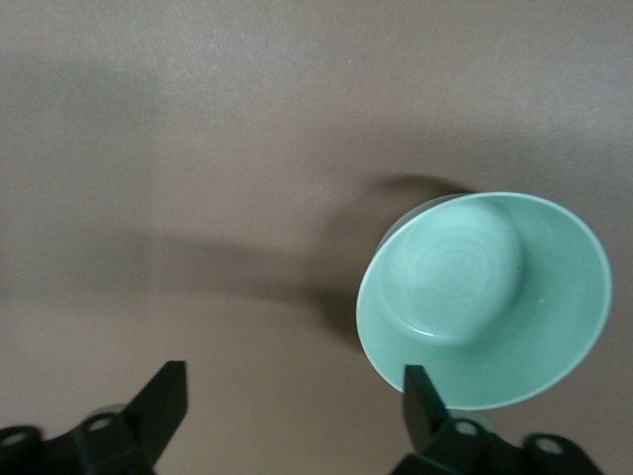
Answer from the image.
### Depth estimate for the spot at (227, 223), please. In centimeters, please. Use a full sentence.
The camera is separated from the spot at (227, 223) by 22.5 centimeters.

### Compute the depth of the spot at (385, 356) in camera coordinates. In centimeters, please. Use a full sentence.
Measured from the camera, the spot at (385, 356) is 21.2 centimeters away.

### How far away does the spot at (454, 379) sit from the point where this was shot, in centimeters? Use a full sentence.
The camera's distance to the spot at (454, 379) comes out to 22.3 centimeters.

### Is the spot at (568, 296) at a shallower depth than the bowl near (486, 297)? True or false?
true

